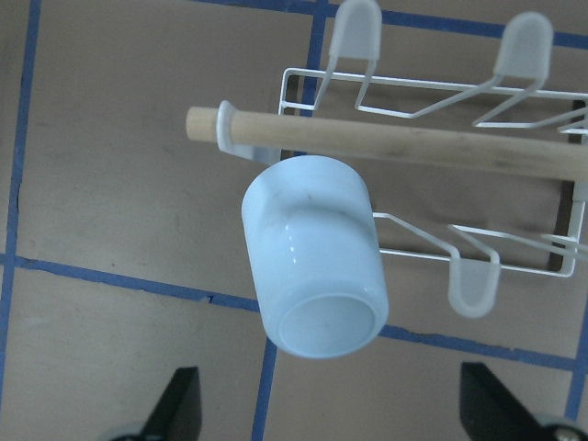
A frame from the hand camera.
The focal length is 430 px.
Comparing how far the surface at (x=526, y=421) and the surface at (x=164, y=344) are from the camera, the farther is the surface at (x=164, y=344).
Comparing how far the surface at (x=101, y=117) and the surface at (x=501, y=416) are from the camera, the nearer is the surface at (x=501, y=416).
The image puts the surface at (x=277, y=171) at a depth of 226 mm.
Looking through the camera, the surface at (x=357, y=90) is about 330 mm away.
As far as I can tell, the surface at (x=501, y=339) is 332 mm from the camera.
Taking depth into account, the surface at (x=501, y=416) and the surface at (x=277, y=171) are 151 mm apart.
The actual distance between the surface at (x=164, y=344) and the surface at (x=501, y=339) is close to 273 mm.
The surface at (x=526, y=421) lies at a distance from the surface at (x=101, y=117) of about 357 mm.
